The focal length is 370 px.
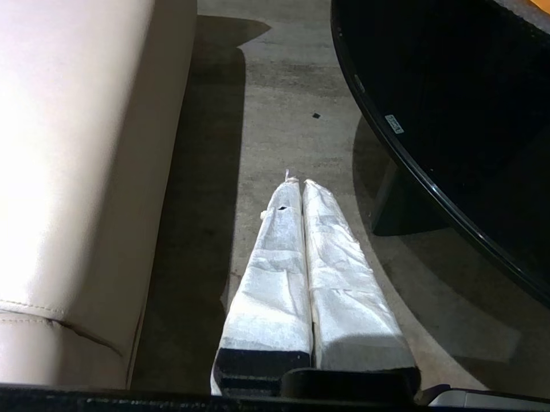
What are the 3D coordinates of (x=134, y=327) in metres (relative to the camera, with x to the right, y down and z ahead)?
(-0.182, 0.157, 0.472)

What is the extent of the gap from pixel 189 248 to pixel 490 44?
60.5 centimetres

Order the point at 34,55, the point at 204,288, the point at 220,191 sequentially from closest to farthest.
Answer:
the point at 34,55
the point at 204,288
the point at 220,191

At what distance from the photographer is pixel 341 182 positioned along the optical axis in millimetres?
865

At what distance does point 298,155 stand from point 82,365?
684mm

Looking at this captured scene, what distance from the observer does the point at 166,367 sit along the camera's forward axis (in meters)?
0.632

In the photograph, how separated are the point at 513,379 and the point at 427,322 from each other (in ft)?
0.580

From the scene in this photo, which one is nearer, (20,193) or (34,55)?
(20,193)

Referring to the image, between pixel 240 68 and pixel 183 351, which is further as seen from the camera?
pixel 240 68

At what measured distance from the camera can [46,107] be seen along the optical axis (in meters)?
0.353

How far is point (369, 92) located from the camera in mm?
406

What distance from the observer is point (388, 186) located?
2.091ft

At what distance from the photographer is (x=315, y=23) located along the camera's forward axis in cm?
116.2

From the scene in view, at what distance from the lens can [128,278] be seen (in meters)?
0.430

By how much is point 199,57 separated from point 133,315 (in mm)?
816

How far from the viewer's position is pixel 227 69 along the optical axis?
40.84 inches

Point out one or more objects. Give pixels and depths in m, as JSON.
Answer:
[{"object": "floor", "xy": [287, 91], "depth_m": 1.012}, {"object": "cream sofa", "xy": [24, 143], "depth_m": 0.332}]

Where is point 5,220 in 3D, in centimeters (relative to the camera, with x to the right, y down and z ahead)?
(-22.2, 1.2, 29.7)
